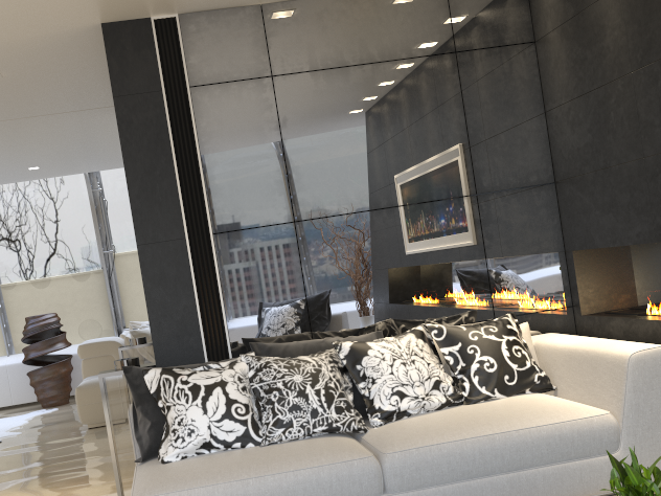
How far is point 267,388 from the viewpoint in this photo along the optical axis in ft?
15.6

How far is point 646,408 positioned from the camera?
444cm

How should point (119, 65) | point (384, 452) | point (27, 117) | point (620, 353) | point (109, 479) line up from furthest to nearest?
1. point (27, 117)
2. point (109, 479)
3. point (119, 65)
4. point (620, 353)
5. point (384, 452)

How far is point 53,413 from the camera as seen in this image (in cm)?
1121

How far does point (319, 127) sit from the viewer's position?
18.5ft

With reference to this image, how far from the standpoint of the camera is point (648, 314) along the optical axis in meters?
5.22

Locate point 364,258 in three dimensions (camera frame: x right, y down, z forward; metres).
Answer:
(0.20, 0.07, 5.66)

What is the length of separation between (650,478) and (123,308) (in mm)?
10886

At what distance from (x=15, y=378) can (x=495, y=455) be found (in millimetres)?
9675

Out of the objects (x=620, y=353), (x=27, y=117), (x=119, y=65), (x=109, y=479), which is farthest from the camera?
(x=27, y=117)

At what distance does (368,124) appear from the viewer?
18.7 feet

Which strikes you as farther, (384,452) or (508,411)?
(508,411)

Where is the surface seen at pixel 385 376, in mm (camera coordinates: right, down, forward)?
(288, 674, 4863)

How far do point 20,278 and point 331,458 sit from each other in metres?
9.65

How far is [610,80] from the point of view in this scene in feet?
16.6

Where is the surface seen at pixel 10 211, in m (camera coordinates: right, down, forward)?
(-4.39, -0.50, 12.57)

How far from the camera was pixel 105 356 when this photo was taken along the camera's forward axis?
10300 millimetres

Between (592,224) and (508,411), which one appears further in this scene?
(592,224)

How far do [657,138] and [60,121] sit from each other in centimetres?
525

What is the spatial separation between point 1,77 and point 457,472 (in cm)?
409

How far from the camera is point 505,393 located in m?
4.99

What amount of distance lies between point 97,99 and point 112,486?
10.1 feet
